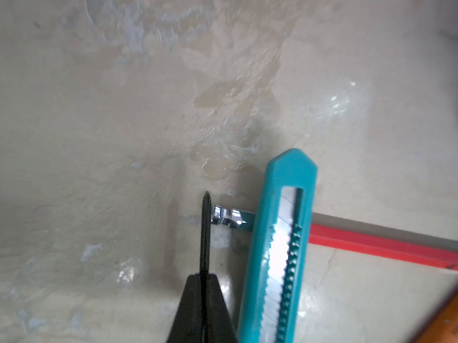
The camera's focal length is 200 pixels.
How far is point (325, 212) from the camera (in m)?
0.119
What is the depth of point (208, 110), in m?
0.112
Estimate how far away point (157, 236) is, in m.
0.113
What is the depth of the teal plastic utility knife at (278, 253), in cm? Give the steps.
Physical size ≈ 2.6 cm
Opposite edges: (250, 249), (304, 258)
Apparent size = √((304 − 250)² + (258 − 249)²) = 55 px
Depth = focal length × physical size ÷ apparent size = 200 × 2.6 ÷ 55 = 9.5 cm
